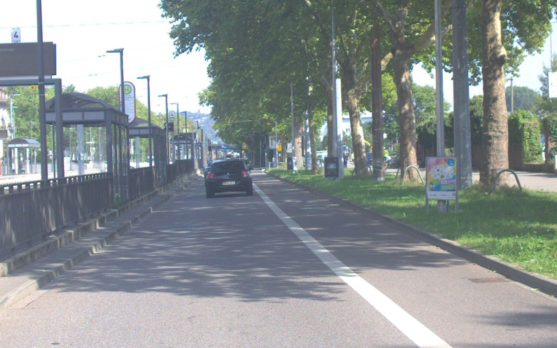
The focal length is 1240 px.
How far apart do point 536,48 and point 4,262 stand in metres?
50.2

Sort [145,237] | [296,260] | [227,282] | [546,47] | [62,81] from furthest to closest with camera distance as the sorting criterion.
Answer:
[546,47], [145,237], [62,81], [296,260], [227,282]

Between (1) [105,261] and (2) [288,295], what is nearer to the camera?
(2) [288,295]

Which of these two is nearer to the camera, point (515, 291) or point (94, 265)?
point (515, 291)

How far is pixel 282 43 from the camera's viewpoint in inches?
2527

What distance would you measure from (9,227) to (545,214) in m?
12.7

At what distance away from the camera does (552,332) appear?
10594mm

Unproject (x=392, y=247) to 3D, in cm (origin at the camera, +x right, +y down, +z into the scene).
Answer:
(180, 116, 1969)

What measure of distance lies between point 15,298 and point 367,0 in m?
34.4

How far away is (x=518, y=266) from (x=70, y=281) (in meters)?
5.68

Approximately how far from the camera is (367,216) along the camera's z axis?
29.0m

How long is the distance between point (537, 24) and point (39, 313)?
5117 cm

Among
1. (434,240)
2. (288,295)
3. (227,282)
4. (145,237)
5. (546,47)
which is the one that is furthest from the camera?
(546,47)

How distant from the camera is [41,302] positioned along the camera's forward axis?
44.4 feet

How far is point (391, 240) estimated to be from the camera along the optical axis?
21439 mm

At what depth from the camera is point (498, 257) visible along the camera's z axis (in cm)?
1654

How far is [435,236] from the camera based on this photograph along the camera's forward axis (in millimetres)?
21003

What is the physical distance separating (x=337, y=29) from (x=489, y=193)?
26.9m

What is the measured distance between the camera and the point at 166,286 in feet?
49.4

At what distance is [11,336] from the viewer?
10.9m

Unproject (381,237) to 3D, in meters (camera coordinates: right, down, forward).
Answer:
(1.86, 1.13, 22.40)

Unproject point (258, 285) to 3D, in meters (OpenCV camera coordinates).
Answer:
(-0.24, 1.33, 14.98)

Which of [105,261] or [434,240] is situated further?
[434,240]
